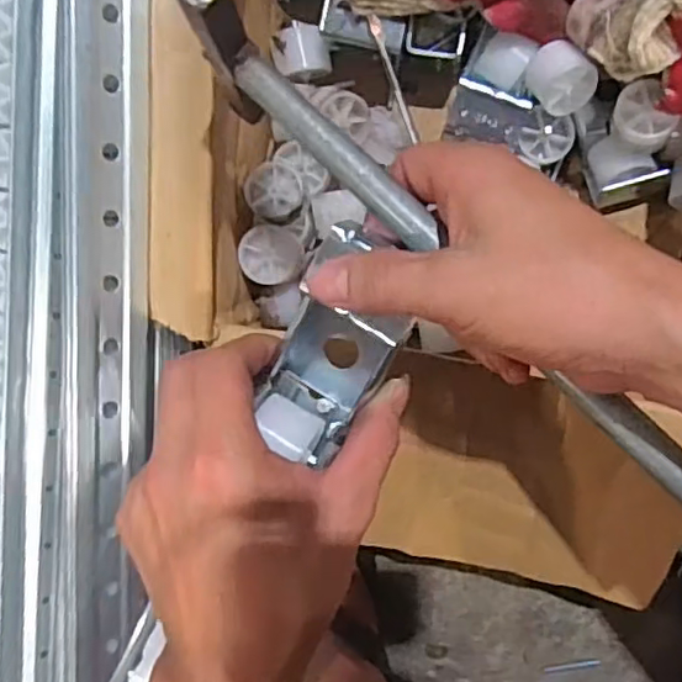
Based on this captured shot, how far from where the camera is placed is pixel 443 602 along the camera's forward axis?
50.3cm

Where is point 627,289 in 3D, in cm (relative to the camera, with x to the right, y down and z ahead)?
(8.6, -1.6, 21.5)

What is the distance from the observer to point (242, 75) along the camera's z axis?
0.983 ft

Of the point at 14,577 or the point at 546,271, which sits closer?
the point at 546,271

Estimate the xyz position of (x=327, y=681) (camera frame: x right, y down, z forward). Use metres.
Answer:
(-0.007, 0.206, 0.454)

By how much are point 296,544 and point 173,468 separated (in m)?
0.053

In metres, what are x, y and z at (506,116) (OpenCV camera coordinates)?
(0.099, -0.133, 0.426)

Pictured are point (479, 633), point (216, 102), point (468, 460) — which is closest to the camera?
point (216, 102)

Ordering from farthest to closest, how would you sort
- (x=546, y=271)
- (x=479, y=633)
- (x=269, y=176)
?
(x=479, y=633) → (x=269, y=176) → (x=546, y=271)

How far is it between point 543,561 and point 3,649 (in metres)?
0.334

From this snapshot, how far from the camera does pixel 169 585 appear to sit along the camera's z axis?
0.280 meters

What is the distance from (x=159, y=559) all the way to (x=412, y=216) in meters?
0.161

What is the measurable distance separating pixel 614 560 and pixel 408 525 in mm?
117

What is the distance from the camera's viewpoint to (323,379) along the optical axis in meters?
0.349

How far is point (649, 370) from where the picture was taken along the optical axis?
222 millimetres

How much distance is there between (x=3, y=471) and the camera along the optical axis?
0.456 m

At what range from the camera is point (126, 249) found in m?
0.423

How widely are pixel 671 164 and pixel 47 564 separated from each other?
456 millimetres

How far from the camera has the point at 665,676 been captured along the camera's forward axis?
48.7 centimetres

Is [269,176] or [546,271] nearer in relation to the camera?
[546,271]

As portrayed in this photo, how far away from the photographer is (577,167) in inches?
17.88

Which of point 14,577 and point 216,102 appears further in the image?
point 14,577

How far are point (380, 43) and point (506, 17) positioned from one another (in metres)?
0.071
